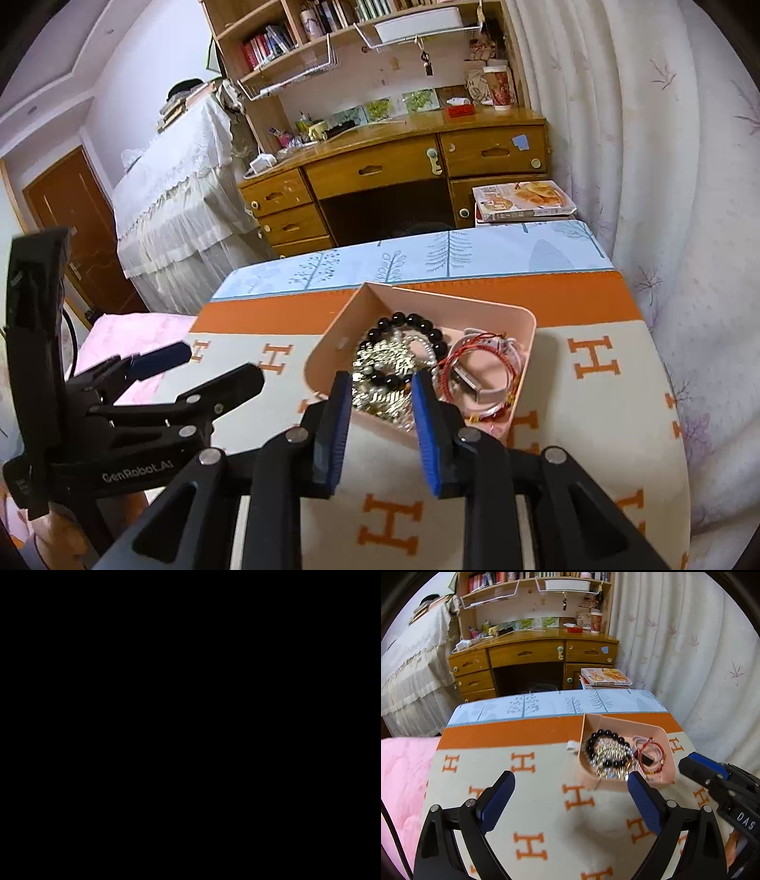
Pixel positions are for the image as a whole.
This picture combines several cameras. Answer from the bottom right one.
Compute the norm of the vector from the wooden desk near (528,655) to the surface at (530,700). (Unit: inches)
The segment joining the wooden desk near (528,655) and the surface at (530,700) has a length of 23.0 inches.
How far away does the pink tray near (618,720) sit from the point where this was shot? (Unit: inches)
The camera sees the pink tray near (618,720) at a depth of 10.7 inches.
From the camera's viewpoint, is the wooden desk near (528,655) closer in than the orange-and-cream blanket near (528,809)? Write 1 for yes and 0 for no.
0
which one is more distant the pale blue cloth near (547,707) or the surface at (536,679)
In terms of distance to the camera, between the pale blue cloth near (547,707) and the surface at (536,679) the larger belongs to the surface at (536,679).
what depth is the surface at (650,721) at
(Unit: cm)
The camera is separated from the surface at (650,721) by 34.2 centimetres.
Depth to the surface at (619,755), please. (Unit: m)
The distance from the camera to the surface at (619,755) is 0.243 metres.
